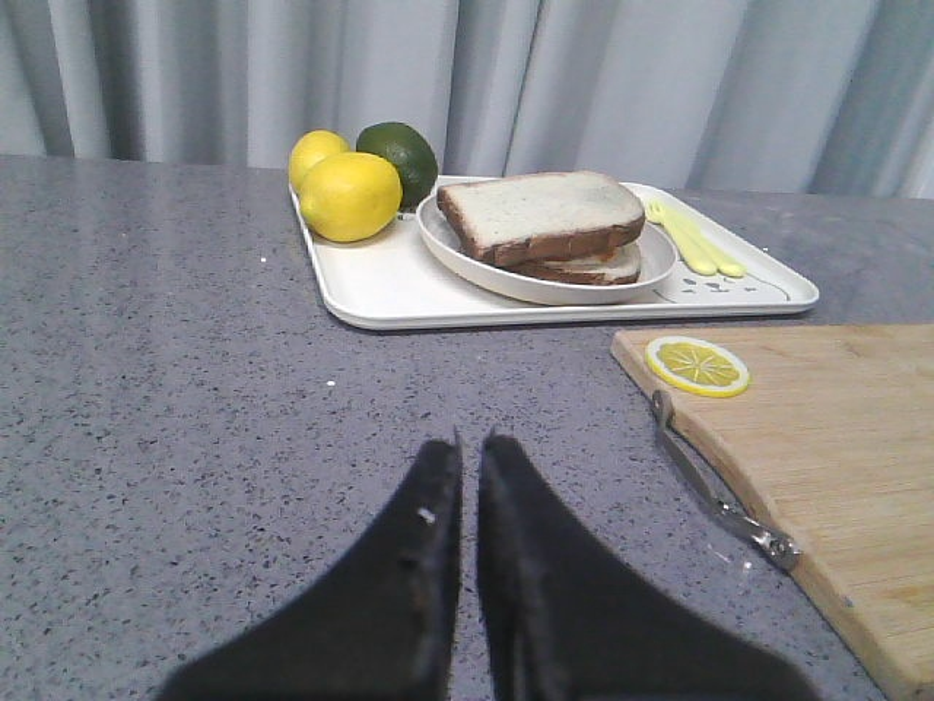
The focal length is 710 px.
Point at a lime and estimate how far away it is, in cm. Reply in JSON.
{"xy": [400, 158], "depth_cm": 58.3}
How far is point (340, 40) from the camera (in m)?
0.672
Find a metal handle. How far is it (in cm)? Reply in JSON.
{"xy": [715, 498], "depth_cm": 32.6}
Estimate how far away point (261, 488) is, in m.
0.303
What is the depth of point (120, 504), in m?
0.286
